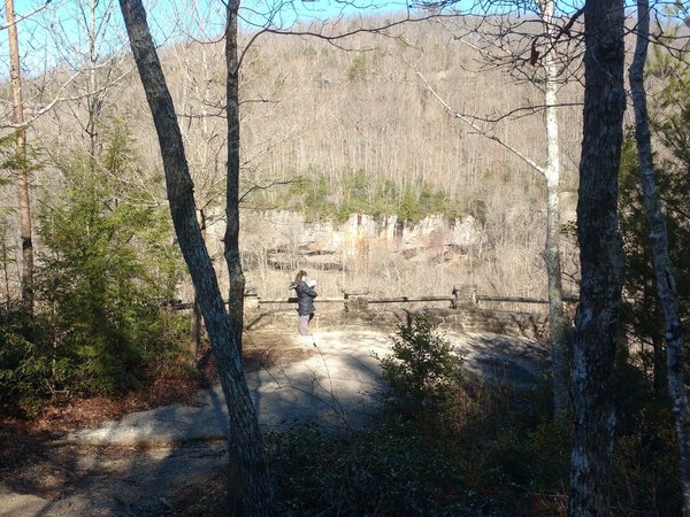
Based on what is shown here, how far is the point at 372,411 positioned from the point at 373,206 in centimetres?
3481

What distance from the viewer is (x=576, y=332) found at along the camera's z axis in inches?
167

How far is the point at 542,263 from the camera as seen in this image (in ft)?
97.4

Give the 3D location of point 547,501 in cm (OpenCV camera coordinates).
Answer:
(225, 270, 695)

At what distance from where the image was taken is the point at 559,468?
7.46 metres

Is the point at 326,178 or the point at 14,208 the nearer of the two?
the point at 14,208

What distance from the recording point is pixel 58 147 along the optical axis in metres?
14.4

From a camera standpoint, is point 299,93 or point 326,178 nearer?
point 299,93

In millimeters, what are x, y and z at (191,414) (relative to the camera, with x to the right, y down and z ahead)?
(-2635, 2672, 10482)

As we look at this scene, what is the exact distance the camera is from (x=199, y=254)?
5050 mm

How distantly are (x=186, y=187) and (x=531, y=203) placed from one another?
1521 inches

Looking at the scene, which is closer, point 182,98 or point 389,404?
point 389,404

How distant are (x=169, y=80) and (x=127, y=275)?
7157 mm

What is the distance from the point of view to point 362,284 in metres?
34.6

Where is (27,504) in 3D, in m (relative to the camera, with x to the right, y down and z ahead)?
(-3.53, 2.74, 6.71)

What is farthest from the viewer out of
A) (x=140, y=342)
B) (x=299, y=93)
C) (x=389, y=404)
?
(x=299, y=93)

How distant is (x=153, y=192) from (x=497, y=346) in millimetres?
9011

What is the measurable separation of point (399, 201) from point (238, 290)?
130ft

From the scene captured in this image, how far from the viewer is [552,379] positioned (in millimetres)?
11931

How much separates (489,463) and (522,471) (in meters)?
0.44

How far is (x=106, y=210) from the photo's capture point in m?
12.6

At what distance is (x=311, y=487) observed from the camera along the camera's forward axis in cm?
601

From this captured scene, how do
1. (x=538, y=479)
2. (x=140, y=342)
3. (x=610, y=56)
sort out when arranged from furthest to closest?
1. (x=140, y=342)
2. (x=538, y=479)
3. (x=610, y=56)
